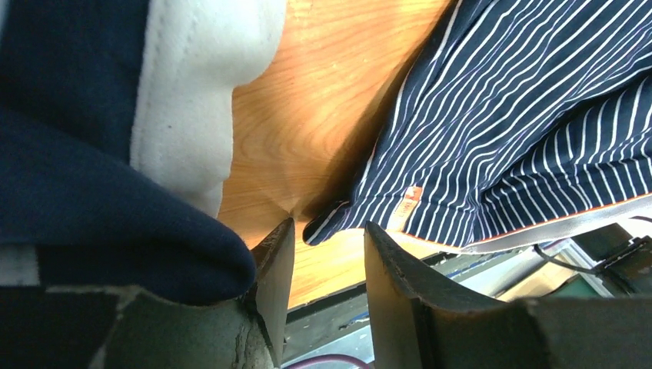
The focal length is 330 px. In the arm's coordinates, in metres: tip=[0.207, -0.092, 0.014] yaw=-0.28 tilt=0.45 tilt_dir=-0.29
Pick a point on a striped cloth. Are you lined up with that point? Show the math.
Striped cloth: pixel (510, 157)
Where the gripper would land: (326, 221)
Offset right in the picture: about 0.106 m
Offset up in the picture: about 0.000 m
Picture right, in the arm's axes = (cos(yaw), sin(yaw)) = (cos(-0.28), sin(-0.28)) = (0.961, -0.276)
Picture up, in the arm's axes = (-sin(yaw), cos(yaw)) = (0.276, 0.961)
Move = offset right * picture right + offset up * picture up = 0.106 * (0.961, -0.276) + 0.000 * (0.276, 0.961) = (0.102, -0.029) m
Target = tip + move = (0.207, -0.092) + (0.102, -0.029) = (0.309, -0.121) m
Distance to move = sqrt(0.102^2 + (-0.029)^2) = 0.106 m
Lined up (within 0.02 m)? 0.106 >= 0.02, so no
